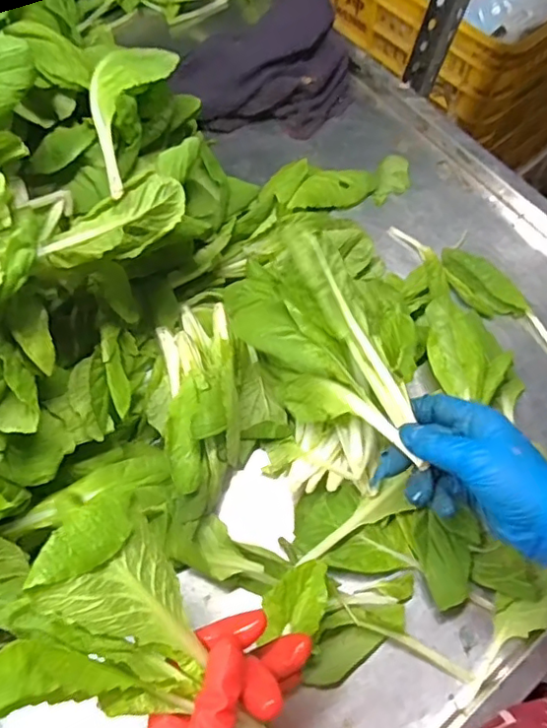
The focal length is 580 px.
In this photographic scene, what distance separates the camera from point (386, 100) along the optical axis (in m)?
0.665

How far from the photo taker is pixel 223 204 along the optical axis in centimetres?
51.4

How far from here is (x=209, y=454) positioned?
0.436 meters

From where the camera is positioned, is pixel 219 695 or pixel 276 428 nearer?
pixel 219 695

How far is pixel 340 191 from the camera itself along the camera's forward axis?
0.592 meters

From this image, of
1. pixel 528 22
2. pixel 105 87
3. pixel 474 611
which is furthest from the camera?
pixel 528 22

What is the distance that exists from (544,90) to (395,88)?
490 millimetres

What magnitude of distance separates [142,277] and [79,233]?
10.7cm

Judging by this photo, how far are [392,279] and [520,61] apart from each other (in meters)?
0.423

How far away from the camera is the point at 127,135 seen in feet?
1.341

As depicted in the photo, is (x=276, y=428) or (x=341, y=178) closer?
(x=276, y=428)

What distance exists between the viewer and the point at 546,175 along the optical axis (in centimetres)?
155.8

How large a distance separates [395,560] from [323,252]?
244mm

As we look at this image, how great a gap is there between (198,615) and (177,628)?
124mm

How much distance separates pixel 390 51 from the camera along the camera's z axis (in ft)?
2.856

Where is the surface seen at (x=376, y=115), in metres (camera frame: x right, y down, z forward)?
(0.118, -0.287, 0.672)

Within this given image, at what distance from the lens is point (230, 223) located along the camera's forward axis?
0.517 metres

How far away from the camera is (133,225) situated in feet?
1.300

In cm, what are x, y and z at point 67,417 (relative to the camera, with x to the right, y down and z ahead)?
(-14.7, 3.8, 41.6)

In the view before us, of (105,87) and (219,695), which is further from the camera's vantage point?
(105,87)

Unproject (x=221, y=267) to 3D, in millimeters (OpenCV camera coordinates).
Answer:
(-47, -88, 527)

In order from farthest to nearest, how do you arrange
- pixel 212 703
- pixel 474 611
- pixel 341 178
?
pixel 341 178 > pixel 474 611 > pixel 212 703

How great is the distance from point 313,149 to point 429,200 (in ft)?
0.451
